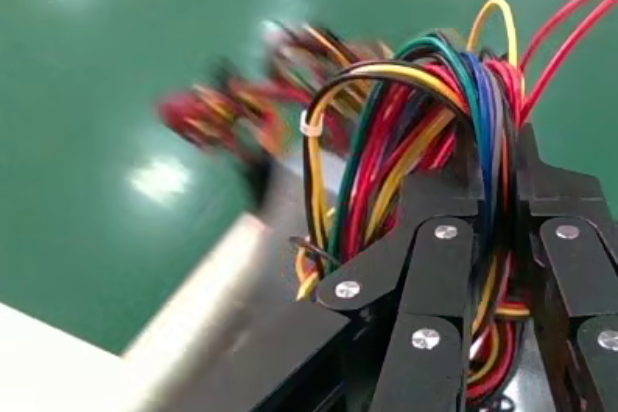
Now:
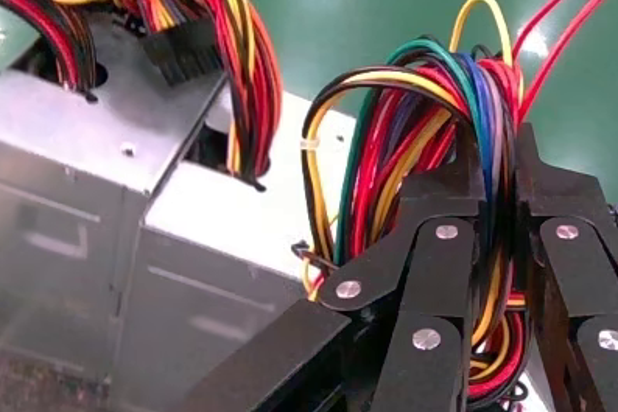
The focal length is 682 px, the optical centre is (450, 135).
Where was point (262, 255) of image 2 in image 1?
hidden
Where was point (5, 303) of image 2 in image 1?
[275, 303]
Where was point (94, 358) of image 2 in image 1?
hidden
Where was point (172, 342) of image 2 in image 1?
hidden
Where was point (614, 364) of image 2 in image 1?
on the gripper
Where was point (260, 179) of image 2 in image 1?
hidden
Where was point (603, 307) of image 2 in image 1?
on the gripper
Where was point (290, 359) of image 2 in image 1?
on the gripper
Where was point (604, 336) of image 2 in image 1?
on the gripper
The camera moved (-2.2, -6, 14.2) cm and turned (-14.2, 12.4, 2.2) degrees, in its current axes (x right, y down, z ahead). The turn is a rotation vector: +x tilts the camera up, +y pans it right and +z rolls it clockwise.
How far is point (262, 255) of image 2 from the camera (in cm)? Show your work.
Same point in image 1: hidden, so can't triangulate
Depth: about 23.3 cm
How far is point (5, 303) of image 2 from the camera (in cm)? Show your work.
Same point in image 1: (275, 303)
Lens distortion: small
Without the rotation = (275, 303) rotated by (14.2, -12.4, -2.2) degrees = (118, 146)
Disparity in y = 146 - 303 = -157 px
Pixels from centre = 146 - 135 = 11 px
Depth = (focal length * move down - pixels from centre * move ahead) / disparity = (682 * (-6) - 11 * 14.2) / (-157) = (-4092 - 156.2) / (-157) = -4248.2 / (-157) = 27.1 cm
